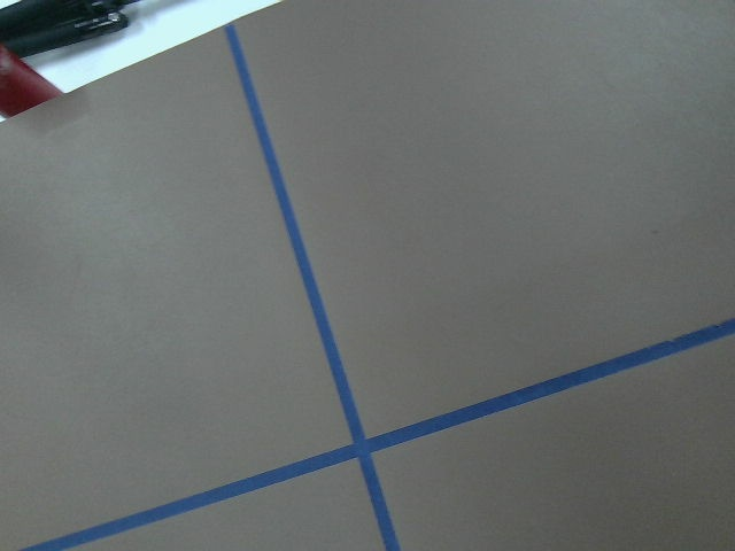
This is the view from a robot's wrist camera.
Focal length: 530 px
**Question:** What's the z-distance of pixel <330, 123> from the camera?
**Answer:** 18.2 inches

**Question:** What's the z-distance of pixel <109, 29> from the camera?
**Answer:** 24.7 inches

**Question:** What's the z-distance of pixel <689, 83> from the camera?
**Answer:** 16.3 inches

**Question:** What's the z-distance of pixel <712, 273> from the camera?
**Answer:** 15.0 inches

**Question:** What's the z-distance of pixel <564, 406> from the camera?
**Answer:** 14.9 inches

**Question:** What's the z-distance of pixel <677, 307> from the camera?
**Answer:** 15.0 inches

